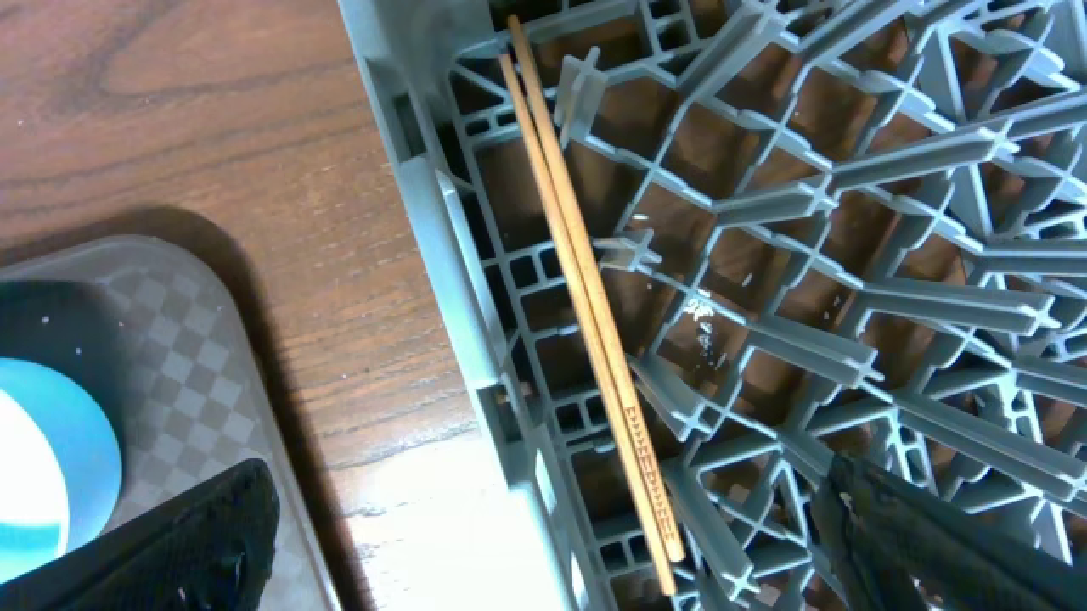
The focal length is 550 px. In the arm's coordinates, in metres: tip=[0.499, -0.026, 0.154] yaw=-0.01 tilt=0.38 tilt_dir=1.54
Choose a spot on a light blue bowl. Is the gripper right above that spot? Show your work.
Light blue bowl: pixel (58, 440)
Going straight down, the gripper lands at: (538, 367)
Offset right in the picture ≈ -0.191 m
Offset up in the picture ≈ -0.026 m
Picture right, in the arm's axes = (cos(yaw), sin(yaw)) = (cos(-0.01), sin(-0.01)) = (1.000, -0.010)
Picture up, in the arm's axes = (-sin(yaw), cos(yaw)) = (0.010, 1.000)
Move = offset right × picture right + offset up × picture up = -0.191 × (1.000, -0.010) + (-0.026) × (0.010, 1.000) = (-0.191, -0.024) m
Goal = tip + move = (0.499, -0.026) + (-0.191, -0.024) = (0.308, -0.050) m
Length of the move = √((-0.191)² + (-0.024)²) = 0.193 m
Lined up (within 0.02 m)? 0.193 ≥ 0.02, so no
